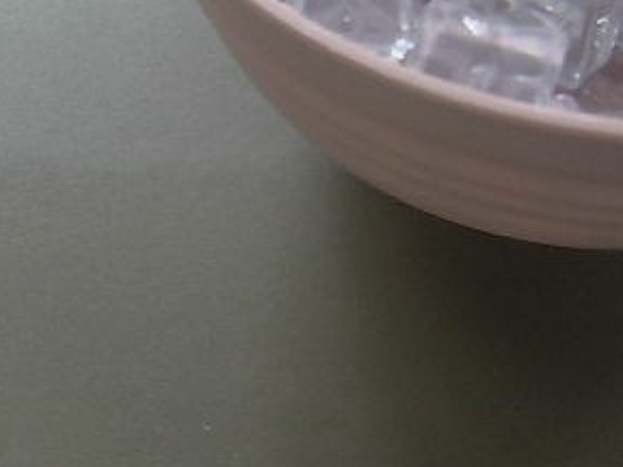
Camera distance of the point at [158, 359]?
1: 42 centimetres
2: 76 centimetres
3: 24 centimetres
4: 136 centimetres
3

Estimate how far from the lens the point at [37, 212] is.
1: 26 centimetres
2: 6 centimetres
3: 13 centimetres
1

Distance of the point at [487, 349] from the lens?
1: 24 centimetres
2: 8 centimetres
3: 14 centimetres
4: 41 centimetres
1

How far does the point at [613, 7] lie from the point of view of this shot?
1: 23 centimetres
2: 15 centimetres
1

Is the point at [435, 100] nearer to the camera than the point at [464, 433], or the other way round?
1: the point at [435, 100]
2: the point at [464, 433]
1

